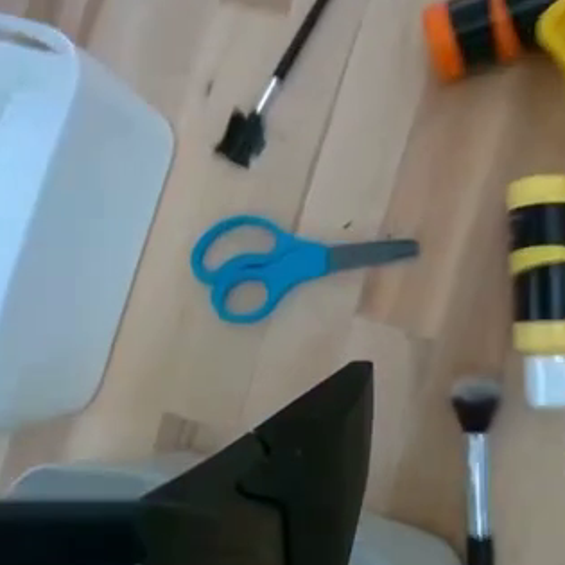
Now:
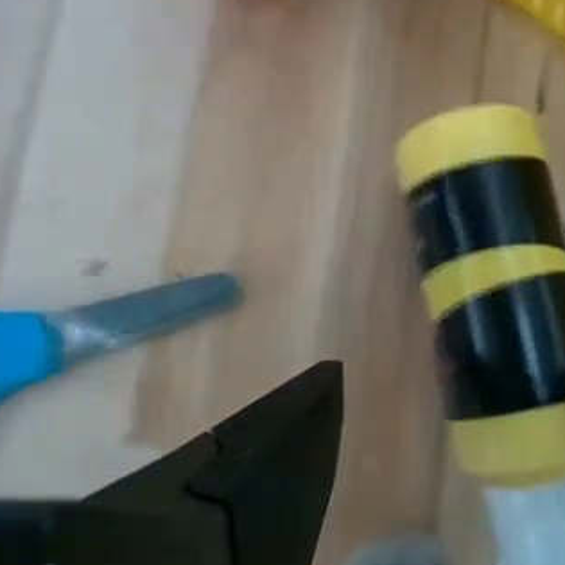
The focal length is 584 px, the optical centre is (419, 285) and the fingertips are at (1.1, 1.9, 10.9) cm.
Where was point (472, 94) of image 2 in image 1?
[558, 156]
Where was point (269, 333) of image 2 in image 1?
[430, 272]
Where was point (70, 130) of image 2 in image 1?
[342, 151]
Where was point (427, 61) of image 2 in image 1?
[536, 135]
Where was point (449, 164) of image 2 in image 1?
[531, 202]
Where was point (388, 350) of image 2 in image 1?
[489, 287]
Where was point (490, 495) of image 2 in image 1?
[526, 360]
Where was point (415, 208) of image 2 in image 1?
[511, 219]
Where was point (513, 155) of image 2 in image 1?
out of view
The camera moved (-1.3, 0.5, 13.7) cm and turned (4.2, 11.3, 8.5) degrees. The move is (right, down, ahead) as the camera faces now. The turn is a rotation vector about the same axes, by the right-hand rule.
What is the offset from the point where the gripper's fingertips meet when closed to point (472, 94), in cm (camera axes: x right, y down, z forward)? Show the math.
Match in image 1: (558, 156)
Lens distortion: small
Corrected for the turn = (558, 156) rotated by (-4.2, -11.3, -8.5) degrees = (423, 193)
Shift in y = 193 - 94 = 99 px
Pixels from centre = 193 - 285 = -92 px
Depth = (focal length * move down - pixels from centre * move ahead) / shift = (584 * 0.5 - (-92) * 13.7) / 99 = (292 - (-1260.4)) / 99 = 1552.4 / 99 = 15.7 cm
Right of the camera = (x - centre x) * depth / focal length = (472 - 419) * 15.7 / 584 = 1.4 cm
Down from the camera = (y - centre y) * depth / focal length = (94 - 285) * 15.7 / 584 = -5.1 cm
From the fingertips = (right, down, depth) - fingertips = (1.4, -5.1, 15.7) - (1.1, 1.9, 10.9) = (0.3, -7.0, 4.8) cm
Between the fingers? no
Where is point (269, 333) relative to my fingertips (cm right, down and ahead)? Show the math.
Match in image 1: (430, 272)
Lens distortion: small
Corrected for the turn = (430, 272) rotated by (-4.2, -11.3, -8.5) degrees = (315, 322)
Shift in x = 315 - 269 = 46 px
Pixels from centre = 315 - 419 = -104 px
Depth = (focal length * move right - pixels from centre * move ahead) / shift = (584 * (-1.3) - (-104) * 13.7) / 46 = (-759.2 - (-1424.8)) / 46 = 665.6 / 46 = 14.5 cm
Right of the camera = (x - centre x) * depth / focal length = (269 - 419) * 14.5 / 584 = -3.7 cm
Down from the camera = (y - centre y) * depth / focal length = (333 - 285) * 14.5 / 584 = 1.2 cm
From the fingertips = (right, down, depth) - fingertips = (-3.7, 1.2, 14.5) - (1.1, 1.9, 10.9) = (-4.8, -0.7, 3.6) cm
Between the fingers? no
